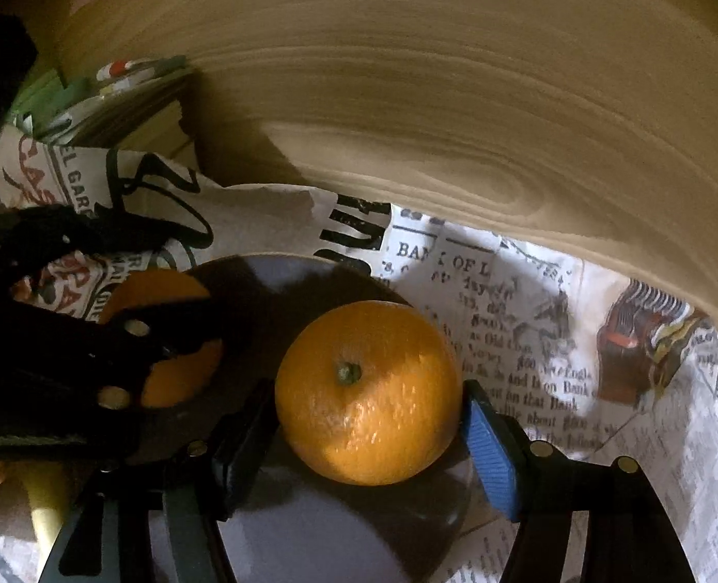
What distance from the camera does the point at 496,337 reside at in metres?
0.174

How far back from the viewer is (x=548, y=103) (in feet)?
0.367

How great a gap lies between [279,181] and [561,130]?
19.1 centimetres

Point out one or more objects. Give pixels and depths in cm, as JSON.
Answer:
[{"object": "wooden back wall", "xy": [479, 120], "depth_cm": 13.7}, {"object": "single dark plate", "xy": [324, 549], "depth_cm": 10.2}]

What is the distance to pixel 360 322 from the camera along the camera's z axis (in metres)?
0.108

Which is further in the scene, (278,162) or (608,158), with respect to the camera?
(278,162)

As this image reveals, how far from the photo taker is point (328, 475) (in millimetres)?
96

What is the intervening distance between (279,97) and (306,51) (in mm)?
38

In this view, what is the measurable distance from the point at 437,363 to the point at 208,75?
0.226 meters

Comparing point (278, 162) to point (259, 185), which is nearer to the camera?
point (259, 185)

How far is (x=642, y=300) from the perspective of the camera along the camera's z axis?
0.153 meters

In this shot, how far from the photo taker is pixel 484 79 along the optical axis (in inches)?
4.65

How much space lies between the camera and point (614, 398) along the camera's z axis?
14.2 cm

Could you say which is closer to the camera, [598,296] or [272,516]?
[272,516]

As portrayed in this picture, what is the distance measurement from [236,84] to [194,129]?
6.8 cm

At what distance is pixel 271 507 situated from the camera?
11.4 cm

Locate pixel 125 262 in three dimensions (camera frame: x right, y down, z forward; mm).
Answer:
(-179, -24, 196)

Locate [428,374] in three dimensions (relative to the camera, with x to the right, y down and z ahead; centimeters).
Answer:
(2.2, 2.6, 9.8)
